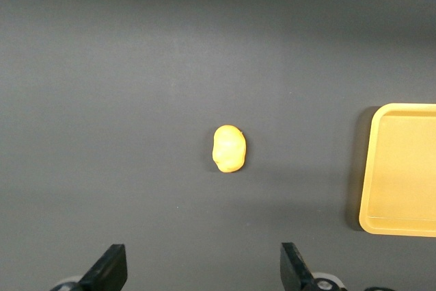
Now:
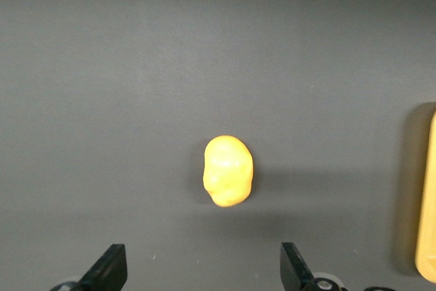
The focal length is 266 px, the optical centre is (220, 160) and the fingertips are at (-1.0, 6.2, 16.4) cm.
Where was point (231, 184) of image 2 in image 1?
[230, 157]
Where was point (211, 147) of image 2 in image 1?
[218, 132]
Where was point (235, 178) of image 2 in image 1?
[233, 153]
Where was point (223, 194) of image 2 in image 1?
[225, 163]
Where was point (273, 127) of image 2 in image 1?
[262, 121]
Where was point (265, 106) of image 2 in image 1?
[257, 106]
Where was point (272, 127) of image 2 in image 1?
[261, 121]
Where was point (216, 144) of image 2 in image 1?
[221, 130]
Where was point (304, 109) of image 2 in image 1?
[284, 109]
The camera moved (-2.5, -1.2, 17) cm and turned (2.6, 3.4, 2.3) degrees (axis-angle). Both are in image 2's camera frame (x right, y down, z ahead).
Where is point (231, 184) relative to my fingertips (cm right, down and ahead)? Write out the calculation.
Same point in image 1: (230, 157)
Lens distortion: small
With the camera's turn undone = (230, 157) rotated by (-2.6, -3.4, -2.3) degrees = (214, 169)
Parallax in x = 214 − 231 = -17 px
Pixels from centre = 214 − 220 = -6 px
Depth = (focal length × move right − pixels from centre × move ahead) / parallax = (266 × (-2.5) − (-6) × 17) / (-17) = (-665 − (-102)) / (-17) = -563 / (-17) = 33.1 cm
Right of the camera = (x − centre x) × depth / focal length = (231 − 220) × 33.1 / 266 = 1.4 cm
Down from the camera = (y − centre y) × depth / focal length = (184 − 160) × 33.1 / 266 = 3.0 cm
Offset = (right, down, depth) − fingertips = (1.4, 3.0, 33.1) − (-1.0, 6.2, 16.4) = (2.4, -3.2, 16.7) cm
Between the fingers? no
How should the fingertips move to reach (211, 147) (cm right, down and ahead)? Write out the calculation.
Same point in image 1: (218, 132)
Lens distortion: small
With the camera's turn undone = (218, 132) rotated by (-2.6, -3.4, -2.3) degrees = (201, 145)
Parallax in x = 201 − 211 = -10 px
Pixels from centre = 201 − 220 = -19 px
Depth = (focal length × move right − pixels from centre × move ahead) / parallax = (266 × (-2.5) − (-19) × 17) / (-10) = (-665 − (-323)) / (-10) = -342 / (-10) = 34.2 cm
Right of the camera = (x − centre x) × depth / focal length = (211 − 220) × 34.2 / 266 = -1.2 cm
Down from the camera = (y − centre y) × depth / focal length = (147 − 160) × 34.2 / 266 = -1.7 cm
Offset = (right, down, depth) − fingertips = (-1.2, -1.7, 34.2) − (-1.0, 6.2, 16.4) = (-0.2, -7.9, 17.8) cm
Between the fingers? no
